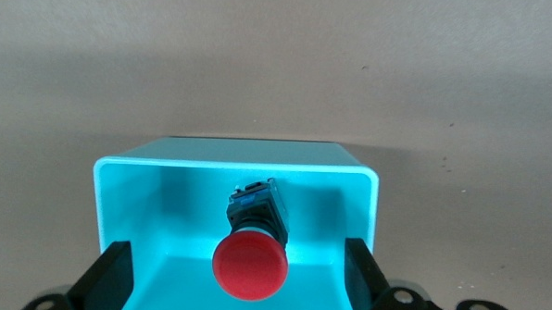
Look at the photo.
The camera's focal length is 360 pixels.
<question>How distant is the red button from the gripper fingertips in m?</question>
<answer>0.019</answer>
